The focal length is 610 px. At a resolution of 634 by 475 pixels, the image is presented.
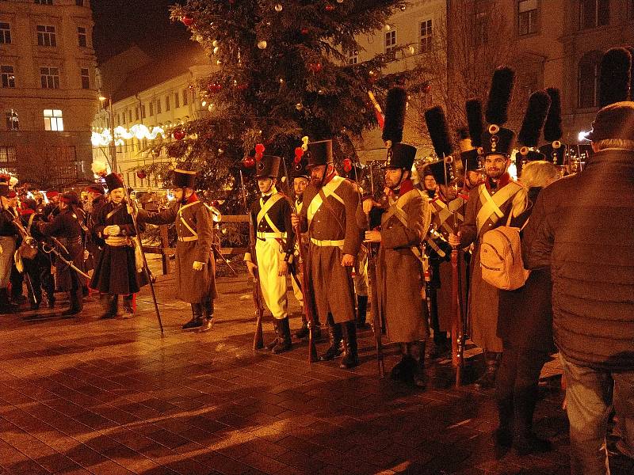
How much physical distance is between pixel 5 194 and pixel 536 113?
31.0ft

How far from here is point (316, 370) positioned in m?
6.88

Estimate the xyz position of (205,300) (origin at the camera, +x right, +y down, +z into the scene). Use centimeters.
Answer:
(-164, 93, 895)

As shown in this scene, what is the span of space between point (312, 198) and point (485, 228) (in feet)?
7.80

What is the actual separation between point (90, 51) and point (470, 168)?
6197cm

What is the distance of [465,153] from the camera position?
22.2 ft

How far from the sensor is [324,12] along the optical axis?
534 inches

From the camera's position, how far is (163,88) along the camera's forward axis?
5675 centimetres

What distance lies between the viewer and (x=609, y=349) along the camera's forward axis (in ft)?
10.9

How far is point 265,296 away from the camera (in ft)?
25.7

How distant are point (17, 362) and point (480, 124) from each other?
640 cm

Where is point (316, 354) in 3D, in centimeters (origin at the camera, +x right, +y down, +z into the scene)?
(0, 143, 740)

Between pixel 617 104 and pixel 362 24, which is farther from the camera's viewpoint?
pixel 362 24

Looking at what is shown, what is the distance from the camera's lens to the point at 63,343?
341 inches

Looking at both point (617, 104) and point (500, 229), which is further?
point (500, 229)

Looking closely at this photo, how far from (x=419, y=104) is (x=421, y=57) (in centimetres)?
477

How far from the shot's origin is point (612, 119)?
3426mm

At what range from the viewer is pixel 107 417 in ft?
18.8

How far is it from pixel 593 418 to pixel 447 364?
3572 millimetres

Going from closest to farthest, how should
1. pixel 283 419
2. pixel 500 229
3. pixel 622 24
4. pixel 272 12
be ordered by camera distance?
pixel 500 229
pixel 283 419
pixel 272 12
pixel 622 24

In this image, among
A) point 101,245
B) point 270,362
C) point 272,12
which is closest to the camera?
point 270,362

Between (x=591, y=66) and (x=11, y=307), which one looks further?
(x=591, y=66)

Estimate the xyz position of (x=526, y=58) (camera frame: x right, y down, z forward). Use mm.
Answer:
(10179, -8678, 29469)
